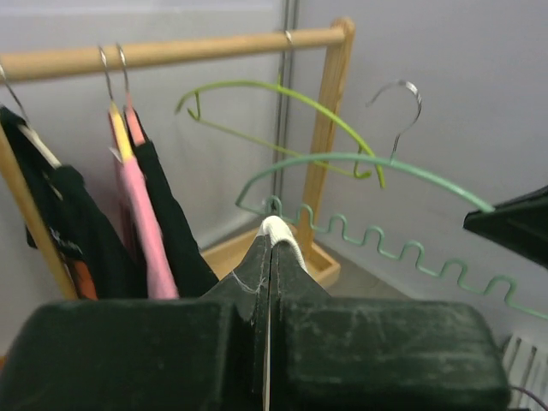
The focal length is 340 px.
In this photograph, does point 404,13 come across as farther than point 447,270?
No

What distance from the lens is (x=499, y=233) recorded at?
0.323 m

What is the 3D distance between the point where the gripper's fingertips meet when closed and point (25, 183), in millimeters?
357

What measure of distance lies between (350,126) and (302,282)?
31.07 inches

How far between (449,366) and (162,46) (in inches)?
17.50

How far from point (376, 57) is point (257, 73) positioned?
0.288m

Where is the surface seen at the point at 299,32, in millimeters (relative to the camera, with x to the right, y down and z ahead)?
(38, -269, 512)

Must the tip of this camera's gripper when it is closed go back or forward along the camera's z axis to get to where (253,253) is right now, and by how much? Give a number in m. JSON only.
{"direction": "back", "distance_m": 0.028}

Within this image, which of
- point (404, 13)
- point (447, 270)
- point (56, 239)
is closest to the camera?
point (56, 239)

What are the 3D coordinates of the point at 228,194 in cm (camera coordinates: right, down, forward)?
(-13.2, -3.5, 96.3)

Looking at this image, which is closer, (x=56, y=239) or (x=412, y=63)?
(x=56, y=239)

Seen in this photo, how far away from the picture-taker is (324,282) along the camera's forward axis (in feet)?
2.693

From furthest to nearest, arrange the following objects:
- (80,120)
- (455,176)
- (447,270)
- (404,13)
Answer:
(447,270) → (455,176) → (404,13) → (80,120)

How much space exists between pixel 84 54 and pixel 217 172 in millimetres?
549

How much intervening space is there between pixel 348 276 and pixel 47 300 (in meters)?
0.688

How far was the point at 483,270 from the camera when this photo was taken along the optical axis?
2.442ft

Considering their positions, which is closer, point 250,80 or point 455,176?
point 455,176

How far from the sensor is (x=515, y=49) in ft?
1.821

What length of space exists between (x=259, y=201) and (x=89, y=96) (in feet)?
1.979

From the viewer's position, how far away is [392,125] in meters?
0.756

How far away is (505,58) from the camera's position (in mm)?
569

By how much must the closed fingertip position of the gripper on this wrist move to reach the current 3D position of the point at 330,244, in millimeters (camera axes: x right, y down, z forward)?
(165, 92, 832)

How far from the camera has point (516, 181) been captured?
63.3 centimetres

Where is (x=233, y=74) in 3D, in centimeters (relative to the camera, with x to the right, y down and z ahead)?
(-9.6, -31.2, 78.5)

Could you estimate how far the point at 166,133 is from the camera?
0.728m

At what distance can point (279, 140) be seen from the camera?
0.997m

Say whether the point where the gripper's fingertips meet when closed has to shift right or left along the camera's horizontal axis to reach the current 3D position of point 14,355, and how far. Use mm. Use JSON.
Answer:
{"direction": "left", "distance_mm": 22}
